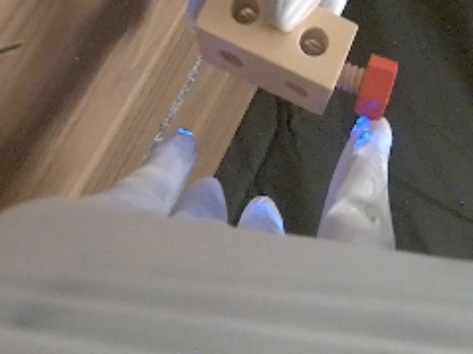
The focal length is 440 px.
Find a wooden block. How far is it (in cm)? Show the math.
Location: (287, 64)
Edge pixels: (205, 7), (339, 70)
Apparent size = √((339 − 205)² + (70 − 7)²) = 148 px
Physical size ≈ 5.8 cm
Depth = focal length × physical size ÷ apparent size = 440 × 5.8 ÷ 148 = 17.2 cm
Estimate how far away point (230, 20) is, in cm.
17.5
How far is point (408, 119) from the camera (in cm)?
69.5
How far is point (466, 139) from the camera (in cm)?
69.9
